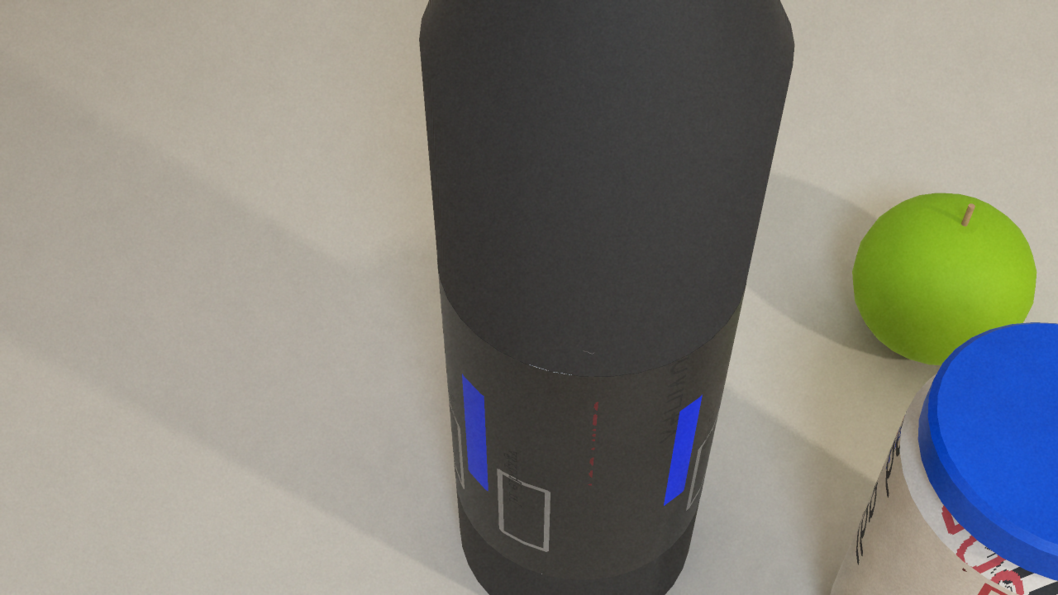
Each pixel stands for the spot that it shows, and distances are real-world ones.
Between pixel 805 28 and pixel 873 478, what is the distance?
281mm

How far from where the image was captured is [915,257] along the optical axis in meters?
0.47

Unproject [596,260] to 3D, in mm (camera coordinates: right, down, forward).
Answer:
(16, -9, 285)

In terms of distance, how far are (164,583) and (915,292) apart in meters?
0.30

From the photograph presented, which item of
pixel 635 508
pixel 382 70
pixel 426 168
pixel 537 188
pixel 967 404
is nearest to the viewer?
pixel 537 188

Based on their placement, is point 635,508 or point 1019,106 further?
point 1019,106

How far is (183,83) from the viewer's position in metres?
0.63

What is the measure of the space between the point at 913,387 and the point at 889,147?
0.477ft

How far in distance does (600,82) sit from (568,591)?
21.7 centimetres

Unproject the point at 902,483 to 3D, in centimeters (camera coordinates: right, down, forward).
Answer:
(10.6, 5.3, 34.7)

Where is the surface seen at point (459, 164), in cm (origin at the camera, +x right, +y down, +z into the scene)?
(-1.6, -3.1, 28.4)

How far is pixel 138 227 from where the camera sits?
565 millimetres

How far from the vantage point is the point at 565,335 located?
0.31 metres

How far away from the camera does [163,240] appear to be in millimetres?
560

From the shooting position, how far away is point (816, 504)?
0.47m

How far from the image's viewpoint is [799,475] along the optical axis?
48.1 cm

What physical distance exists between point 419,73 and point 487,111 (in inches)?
14.95

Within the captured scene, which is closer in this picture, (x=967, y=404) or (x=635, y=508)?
(x=967, y=404)

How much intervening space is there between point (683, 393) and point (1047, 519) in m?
0.10

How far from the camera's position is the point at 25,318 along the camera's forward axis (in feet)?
1.74

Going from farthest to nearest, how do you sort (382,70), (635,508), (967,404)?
(382,70)
(635,508)
(967,404)

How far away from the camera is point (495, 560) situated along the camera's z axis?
0.42 meters

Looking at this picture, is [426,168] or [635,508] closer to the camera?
[635,508]
